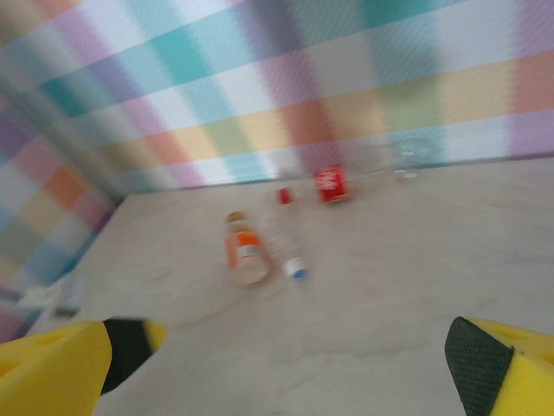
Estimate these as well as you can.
1. Give me the width of the bottle @ x=248, y=262, please. Answer in centimeters.
I'd say 5.7 centimetres.
2. What's the distance to the bottle @ x=248, y=262 from the camera position? Answer in centimeters.
The bottle @ x=248, y=262 sits about 53.4 centimetres away.
